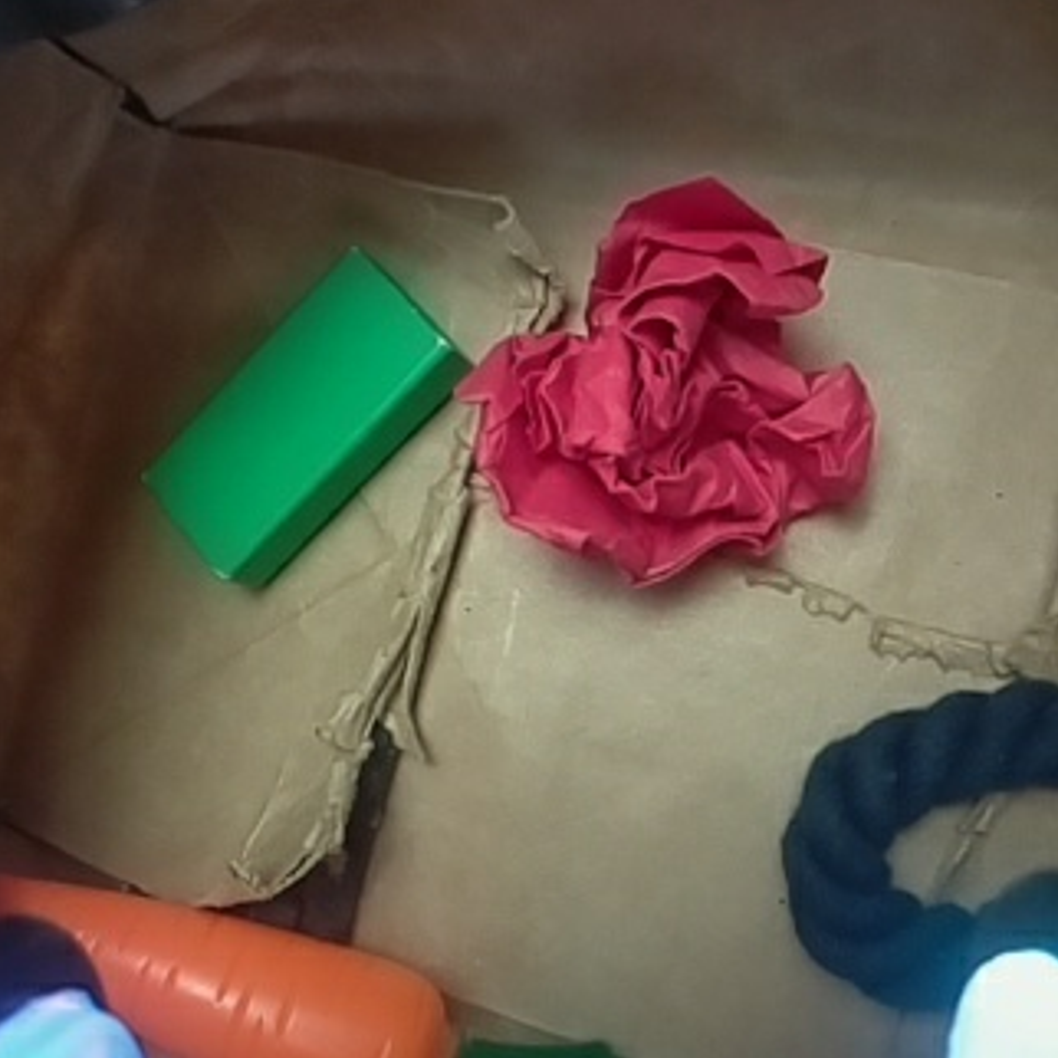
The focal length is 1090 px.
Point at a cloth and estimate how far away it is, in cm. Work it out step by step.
Location: (652, 441)
Edge pixels: (560, 543), (827, 257)
Size in the image = sqrt((827 - 560)^2 + (543 - 257)^2) = 391 px
Actual size: about 5.8 cm
Distance from the camera = focal length * actual size / size in the image = 1090 * 5.8 / 391 = 16.2 cm
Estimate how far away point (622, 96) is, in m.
0.202
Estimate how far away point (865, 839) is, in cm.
17.2
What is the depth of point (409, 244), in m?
0.211
